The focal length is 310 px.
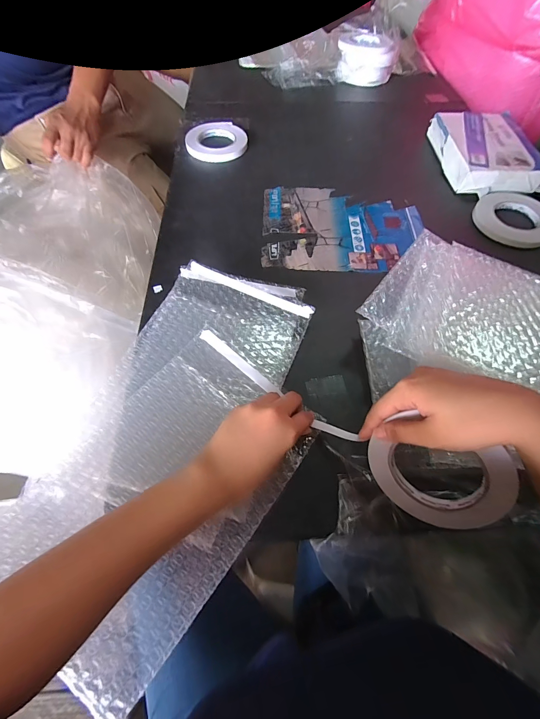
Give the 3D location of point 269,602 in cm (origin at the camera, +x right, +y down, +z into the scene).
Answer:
(-0.1, 41.8, 53.3)

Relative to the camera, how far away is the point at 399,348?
337mm

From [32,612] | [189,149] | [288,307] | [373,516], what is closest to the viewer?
[32,612]

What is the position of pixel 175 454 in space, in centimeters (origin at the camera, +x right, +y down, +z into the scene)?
(-9.6, 9.7, 31.5)

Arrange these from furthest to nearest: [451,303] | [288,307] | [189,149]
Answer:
[189,149] > [288,307] > [451,303]

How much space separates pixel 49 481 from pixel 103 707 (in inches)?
7.04

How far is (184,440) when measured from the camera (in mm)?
323

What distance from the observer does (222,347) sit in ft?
1.210

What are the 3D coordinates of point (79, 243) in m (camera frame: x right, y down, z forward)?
(-0.425, -0.260, 0.692)

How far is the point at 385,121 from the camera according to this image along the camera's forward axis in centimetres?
70.8

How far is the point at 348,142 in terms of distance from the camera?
2.232 ft

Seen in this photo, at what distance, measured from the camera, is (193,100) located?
2.506ft

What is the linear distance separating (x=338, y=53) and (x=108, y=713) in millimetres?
1252

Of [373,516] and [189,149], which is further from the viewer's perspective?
[189,149]

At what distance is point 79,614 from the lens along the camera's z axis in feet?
0.682

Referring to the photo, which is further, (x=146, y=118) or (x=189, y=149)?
(x=146, y=118)

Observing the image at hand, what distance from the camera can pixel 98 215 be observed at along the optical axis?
2.255 feet

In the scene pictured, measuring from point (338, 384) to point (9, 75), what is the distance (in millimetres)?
984

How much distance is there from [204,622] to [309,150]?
0.874 m

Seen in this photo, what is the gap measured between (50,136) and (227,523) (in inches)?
31.74

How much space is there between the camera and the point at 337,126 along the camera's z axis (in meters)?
0.708

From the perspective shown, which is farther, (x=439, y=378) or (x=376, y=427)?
(x=376, y=427)

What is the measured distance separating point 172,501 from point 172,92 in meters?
1.784
